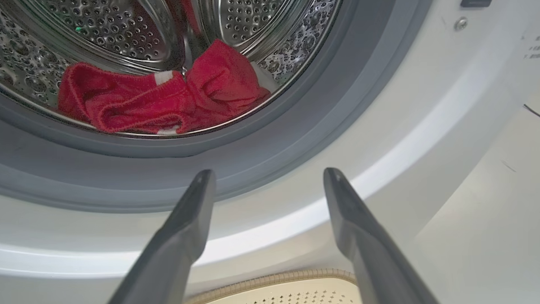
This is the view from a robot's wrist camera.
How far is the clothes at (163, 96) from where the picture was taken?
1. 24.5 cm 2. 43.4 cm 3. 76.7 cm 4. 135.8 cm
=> 1. 24.5 cm
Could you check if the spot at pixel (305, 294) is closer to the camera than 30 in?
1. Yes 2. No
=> 1. Yes
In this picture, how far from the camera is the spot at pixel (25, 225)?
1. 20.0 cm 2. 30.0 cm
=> 1. 20.0 cm
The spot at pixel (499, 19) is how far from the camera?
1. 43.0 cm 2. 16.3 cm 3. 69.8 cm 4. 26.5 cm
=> 2. 16.3 cm
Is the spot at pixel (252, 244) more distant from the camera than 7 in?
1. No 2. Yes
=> 2. Yes
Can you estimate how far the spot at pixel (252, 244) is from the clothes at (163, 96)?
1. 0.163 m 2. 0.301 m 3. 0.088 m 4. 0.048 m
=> 1. 0.163 m
